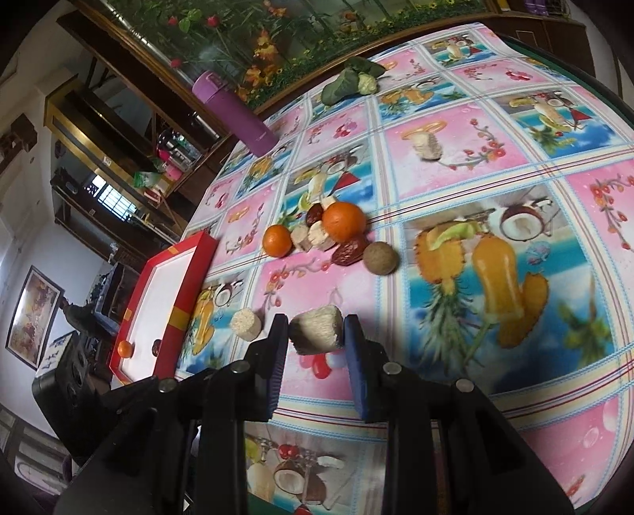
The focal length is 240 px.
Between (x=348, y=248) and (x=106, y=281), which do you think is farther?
(x=106, y=281)

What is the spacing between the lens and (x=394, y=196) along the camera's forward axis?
185mm

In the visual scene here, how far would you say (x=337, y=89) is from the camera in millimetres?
369

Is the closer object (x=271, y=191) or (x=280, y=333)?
(x=280, y=333)

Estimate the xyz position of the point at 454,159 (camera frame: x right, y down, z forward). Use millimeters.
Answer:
(117, -85, 166)

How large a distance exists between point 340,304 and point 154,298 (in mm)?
382

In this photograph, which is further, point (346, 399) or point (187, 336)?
point (187, 336)

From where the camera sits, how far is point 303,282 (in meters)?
0.194

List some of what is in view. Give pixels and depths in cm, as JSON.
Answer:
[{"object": "loose pale chunk", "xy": [247, 324], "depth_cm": 18.7}, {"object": "red tray", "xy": [159, 285], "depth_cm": 39.8}, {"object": "pale cut chunk", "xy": [317, 335], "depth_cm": 11.8}, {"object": "purple flask", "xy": [234, 115], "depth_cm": 39.0}]

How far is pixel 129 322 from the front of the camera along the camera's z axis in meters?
0.383

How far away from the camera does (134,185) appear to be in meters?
1.603

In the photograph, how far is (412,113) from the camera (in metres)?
0.236

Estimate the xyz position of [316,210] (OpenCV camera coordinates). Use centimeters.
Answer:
(0.2, -4.5, 21.2)

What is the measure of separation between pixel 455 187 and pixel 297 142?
12.16 inches

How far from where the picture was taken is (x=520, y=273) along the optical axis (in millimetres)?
98

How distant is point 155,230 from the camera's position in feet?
6.583

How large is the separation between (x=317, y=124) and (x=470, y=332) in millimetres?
406

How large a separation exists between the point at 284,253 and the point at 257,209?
0.431ft
